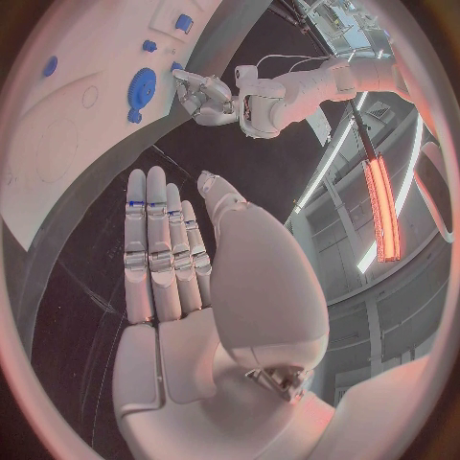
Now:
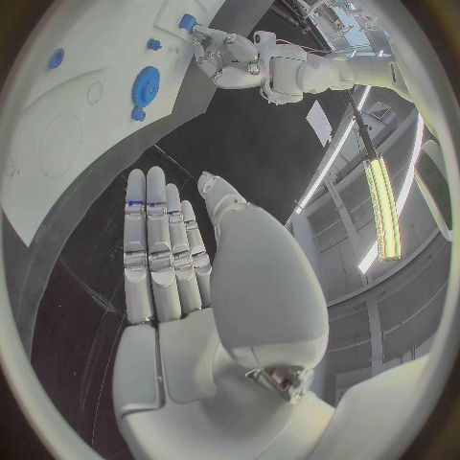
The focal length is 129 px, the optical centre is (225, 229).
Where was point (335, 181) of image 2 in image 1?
[334, 181]
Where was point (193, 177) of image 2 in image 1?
[192, 177]
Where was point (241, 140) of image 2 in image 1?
[239, 140]
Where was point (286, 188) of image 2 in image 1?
[284, 188]
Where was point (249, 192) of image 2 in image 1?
[249, 191]
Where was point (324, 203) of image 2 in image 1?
[323, 203]
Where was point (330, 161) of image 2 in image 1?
[329, 161]
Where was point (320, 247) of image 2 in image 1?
[319, 247]
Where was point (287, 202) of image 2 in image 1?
[287, 202]
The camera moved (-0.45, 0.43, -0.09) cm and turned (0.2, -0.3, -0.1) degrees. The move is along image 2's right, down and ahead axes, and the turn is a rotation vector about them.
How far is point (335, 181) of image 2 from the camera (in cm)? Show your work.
Match in image 1: (334, 181)
Lens distortion: too large to triangulate
Depth by eye: about 241.5 cm
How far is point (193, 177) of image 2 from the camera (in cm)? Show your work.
Match in image 1: (192, 177)
Lens distortion: too large to triangulate
Depth by eye: about 106.8 cm
